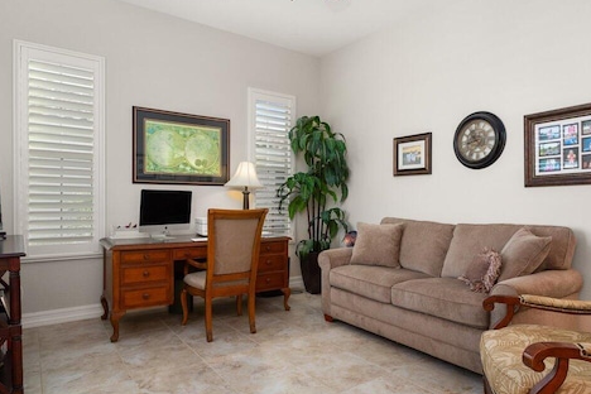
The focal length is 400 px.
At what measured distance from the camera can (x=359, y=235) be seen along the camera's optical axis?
3.86 m

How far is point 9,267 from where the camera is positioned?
2.20 m

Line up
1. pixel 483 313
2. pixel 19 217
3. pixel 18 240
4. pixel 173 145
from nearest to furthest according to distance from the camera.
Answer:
pixel 483 313, pixel 18 240, pixel 19 217, pixel 173 145

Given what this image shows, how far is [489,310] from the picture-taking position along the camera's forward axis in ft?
6.91

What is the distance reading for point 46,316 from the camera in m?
3.74

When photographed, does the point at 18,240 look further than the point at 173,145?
No

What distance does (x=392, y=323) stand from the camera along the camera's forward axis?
3.01 meters

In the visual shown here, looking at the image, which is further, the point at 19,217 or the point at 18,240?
the point at 19,217

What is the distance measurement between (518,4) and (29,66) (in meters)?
4.15

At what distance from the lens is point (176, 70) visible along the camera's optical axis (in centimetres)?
443

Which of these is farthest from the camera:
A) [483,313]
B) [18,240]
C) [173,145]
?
[173,145]

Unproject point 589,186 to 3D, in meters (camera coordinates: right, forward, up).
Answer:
(2.13, 2.70, 0.08)

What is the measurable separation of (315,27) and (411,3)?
43.8 inches

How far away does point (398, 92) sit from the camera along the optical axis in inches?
170

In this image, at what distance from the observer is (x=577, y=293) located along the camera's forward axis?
2669mm

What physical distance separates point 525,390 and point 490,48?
118 inches

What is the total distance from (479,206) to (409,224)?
25.9 inches

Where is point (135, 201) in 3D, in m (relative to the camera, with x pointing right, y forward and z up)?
(-1.59, 4.16, -0.06)

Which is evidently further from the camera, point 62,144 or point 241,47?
point 241,47

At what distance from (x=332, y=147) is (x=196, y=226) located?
1.79m

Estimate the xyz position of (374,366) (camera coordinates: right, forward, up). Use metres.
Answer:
(0.56, 2.67, -1.19)

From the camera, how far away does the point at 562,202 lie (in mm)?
2852

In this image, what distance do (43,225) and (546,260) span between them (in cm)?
414
